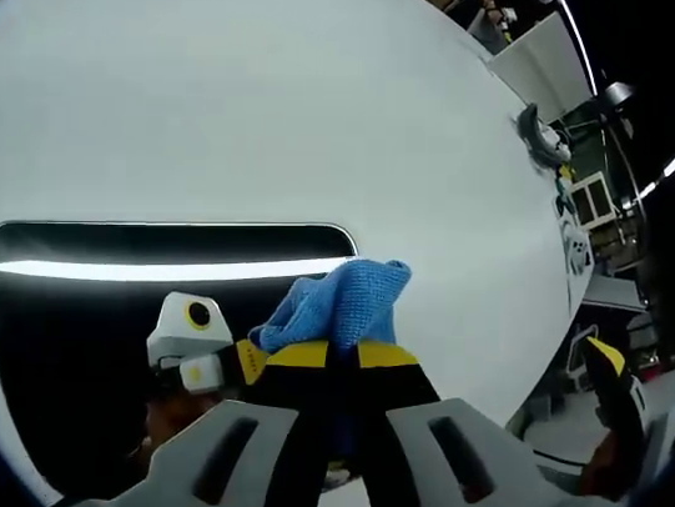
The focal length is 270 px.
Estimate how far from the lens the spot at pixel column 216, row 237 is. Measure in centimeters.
12.2 cm
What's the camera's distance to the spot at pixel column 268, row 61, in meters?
0.173 m
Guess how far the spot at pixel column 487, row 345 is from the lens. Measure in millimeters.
214 mm
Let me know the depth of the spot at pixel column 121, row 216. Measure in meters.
0.100 m
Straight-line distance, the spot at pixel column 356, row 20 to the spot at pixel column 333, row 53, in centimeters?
14.8 cm
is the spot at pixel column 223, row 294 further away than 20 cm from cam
nope
